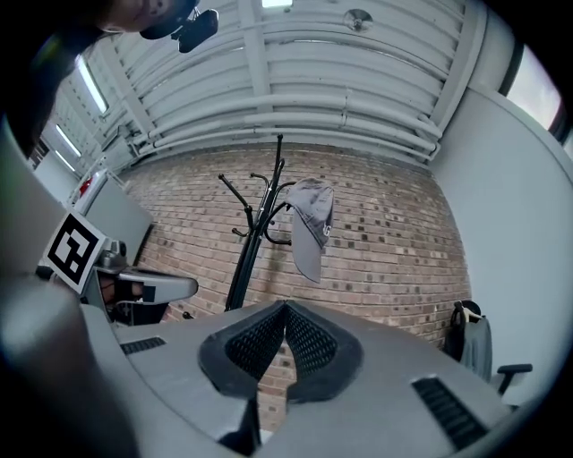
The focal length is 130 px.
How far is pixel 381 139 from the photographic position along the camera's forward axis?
99.7 centimetres

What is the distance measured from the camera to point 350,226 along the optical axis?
0.785 metres

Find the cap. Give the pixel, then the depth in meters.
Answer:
[311, 224], 0.261 meters

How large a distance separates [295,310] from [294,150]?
53.30 inches

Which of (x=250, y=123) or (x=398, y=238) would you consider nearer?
(x=398, y=238)

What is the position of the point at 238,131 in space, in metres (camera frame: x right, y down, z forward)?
(-0.489, -1.016, 1.146)

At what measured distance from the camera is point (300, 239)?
0.249 m

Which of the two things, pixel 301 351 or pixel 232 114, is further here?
pixel 232 114

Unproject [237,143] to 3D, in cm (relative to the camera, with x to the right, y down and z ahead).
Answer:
(-55.2, -99.5, 131.4)

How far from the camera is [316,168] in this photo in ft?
3.376

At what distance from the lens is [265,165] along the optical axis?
108.4 cm

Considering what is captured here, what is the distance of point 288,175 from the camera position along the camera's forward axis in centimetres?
100.5

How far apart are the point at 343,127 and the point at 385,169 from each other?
1.800 feet

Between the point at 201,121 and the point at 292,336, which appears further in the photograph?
the point at 201,121

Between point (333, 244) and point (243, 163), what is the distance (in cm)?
103.4

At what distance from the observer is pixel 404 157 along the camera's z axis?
109.6 cm

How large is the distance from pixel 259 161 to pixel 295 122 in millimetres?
494

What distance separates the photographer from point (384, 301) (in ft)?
1.904
